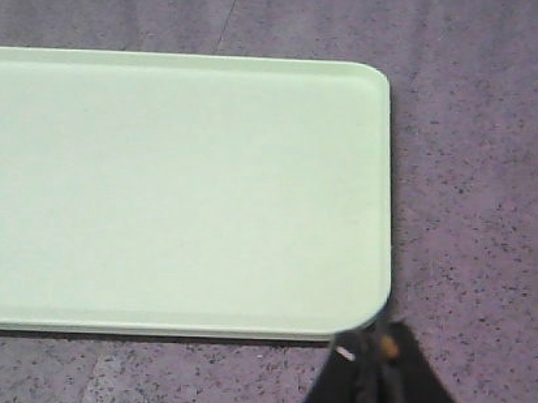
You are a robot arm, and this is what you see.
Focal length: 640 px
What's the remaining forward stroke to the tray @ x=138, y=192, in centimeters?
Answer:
Roughly 26.4 cm.
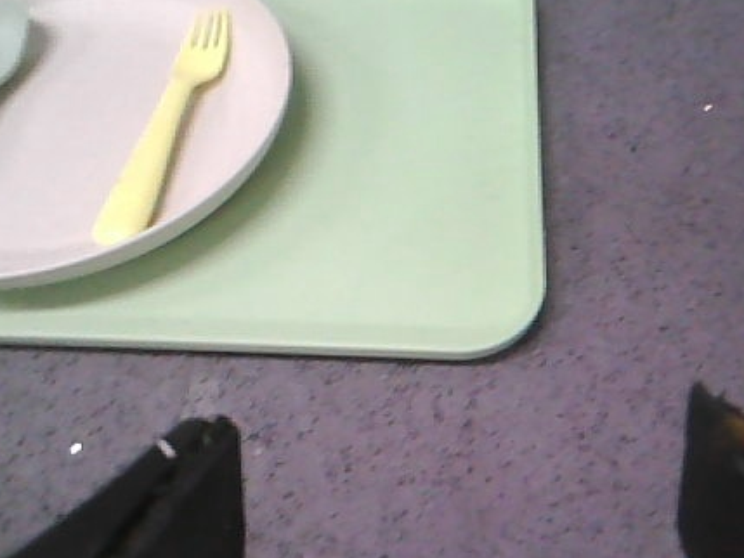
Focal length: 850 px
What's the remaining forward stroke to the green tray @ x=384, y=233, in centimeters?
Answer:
Roughly 25.0 cm.
